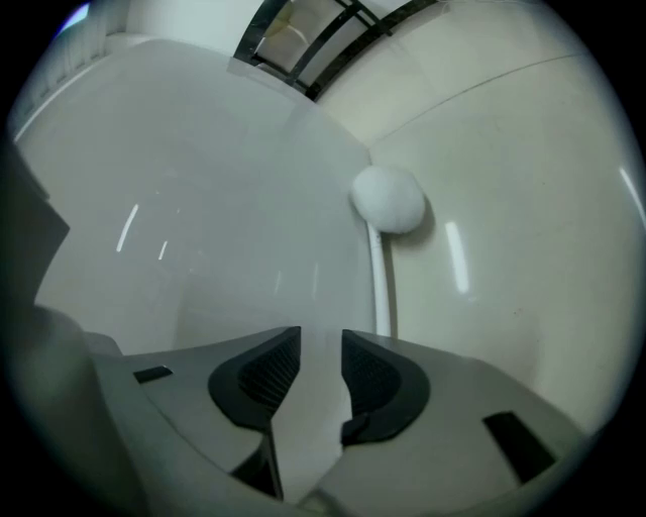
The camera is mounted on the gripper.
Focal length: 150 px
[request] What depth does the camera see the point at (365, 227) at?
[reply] 25.8 cm
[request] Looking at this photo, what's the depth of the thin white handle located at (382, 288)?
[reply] 22.1 cm
